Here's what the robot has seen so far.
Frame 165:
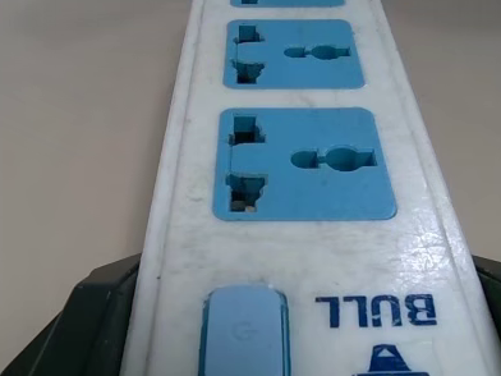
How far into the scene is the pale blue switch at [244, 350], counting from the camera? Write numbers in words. seven centimetres
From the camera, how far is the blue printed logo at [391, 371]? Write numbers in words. seven centimetres
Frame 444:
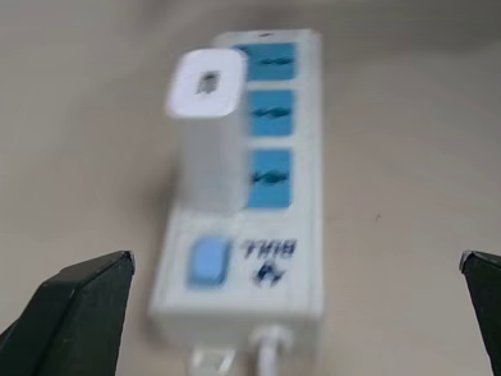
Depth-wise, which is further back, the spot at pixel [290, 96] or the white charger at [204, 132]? the spot at pixel [290, 96]
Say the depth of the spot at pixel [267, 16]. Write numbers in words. thirty-six centimetres
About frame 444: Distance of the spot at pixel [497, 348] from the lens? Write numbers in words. nine centimetres
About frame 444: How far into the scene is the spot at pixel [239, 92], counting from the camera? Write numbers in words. sixteen centimetres
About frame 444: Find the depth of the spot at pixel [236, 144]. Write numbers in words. seventeen centimetres
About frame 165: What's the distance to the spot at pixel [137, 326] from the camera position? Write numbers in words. seven centimetres
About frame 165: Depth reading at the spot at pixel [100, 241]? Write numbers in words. thirteen centimetres
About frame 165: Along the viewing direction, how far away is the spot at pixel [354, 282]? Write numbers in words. eight centimetres
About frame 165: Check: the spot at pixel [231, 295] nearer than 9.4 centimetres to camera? yep
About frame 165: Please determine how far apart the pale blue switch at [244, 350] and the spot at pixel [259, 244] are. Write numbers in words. two centimetres
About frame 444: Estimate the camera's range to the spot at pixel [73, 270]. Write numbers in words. nine centimetres
